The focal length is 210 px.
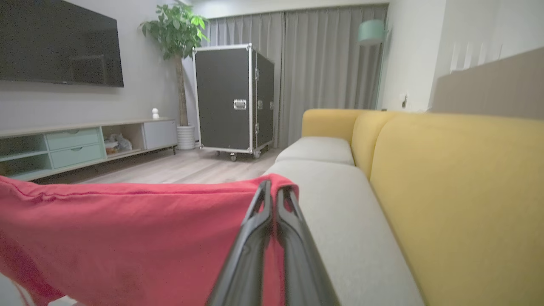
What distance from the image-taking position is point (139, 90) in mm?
2600

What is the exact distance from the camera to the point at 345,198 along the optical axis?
767 millimetres

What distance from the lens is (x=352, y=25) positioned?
2823 millimetres

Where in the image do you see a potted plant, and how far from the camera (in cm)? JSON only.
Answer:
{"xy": [178, 34], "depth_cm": 260.8}

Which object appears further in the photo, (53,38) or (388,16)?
(388,16)

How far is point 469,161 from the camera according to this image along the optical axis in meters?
0.380

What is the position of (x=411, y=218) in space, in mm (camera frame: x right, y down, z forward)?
(380, 133, 564)

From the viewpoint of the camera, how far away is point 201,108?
2495 mm

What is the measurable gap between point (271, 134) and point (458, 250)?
2933 mm

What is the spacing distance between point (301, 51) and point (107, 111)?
103.36 inches

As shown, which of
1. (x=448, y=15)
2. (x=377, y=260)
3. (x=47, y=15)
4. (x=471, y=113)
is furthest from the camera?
(x=47, y=15)

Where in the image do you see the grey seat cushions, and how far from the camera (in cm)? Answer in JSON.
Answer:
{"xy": [353, 220], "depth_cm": 61.4}

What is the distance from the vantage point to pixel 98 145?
6.217ft

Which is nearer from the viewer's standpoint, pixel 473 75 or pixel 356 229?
pixel 356 229

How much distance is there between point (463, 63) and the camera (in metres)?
1.078

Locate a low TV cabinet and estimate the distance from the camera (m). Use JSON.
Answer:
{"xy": [76, 144], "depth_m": 1.726}

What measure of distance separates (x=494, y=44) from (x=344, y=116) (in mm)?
1328

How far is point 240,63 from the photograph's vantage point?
2231 millimetres

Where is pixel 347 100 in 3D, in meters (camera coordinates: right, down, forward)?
(1.095, -1.026, 3.062)

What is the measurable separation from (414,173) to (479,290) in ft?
1.194

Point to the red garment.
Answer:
(127, 230)
